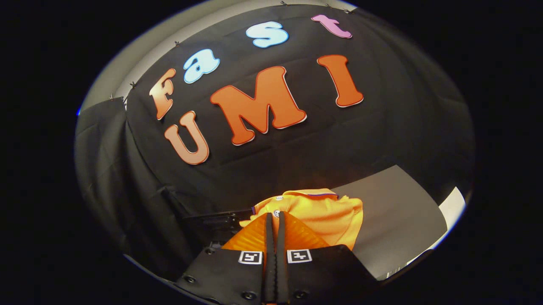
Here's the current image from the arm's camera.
point <302, 87> depth from viewpoint: 20.5 in.
point <358, 98> depth estimate: 19.9 in.
point <345, 67> vs point <179, 192> farther: Point <179, 192>.
farther item, point <314, 94> vs point <302, 172>: Point <302, 172>.
depth to point <383, 137>: 22.1 in.
Euclidean distance point <302, 87> to point <179, 192>: 43.8 in.
